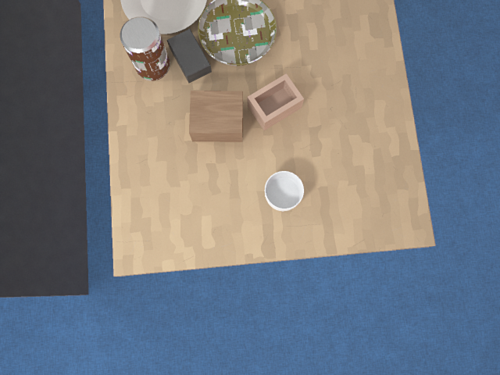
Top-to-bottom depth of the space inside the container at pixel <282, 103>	36 millimetres
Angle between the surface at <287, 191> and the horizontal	0°
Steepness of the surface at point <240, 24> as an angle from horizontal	0°
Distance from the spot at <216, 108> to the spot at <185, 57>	125 millimetres
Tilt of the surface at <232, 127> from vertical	90°
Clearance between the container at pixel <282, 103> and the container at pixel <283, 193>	91 millimetres
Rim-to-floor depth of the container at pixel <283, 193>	35 millimetres
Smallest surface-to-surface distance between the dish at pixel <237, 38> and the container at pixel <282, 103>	58 millimetres
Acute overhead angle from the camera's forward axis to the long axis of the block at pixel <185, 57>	28°
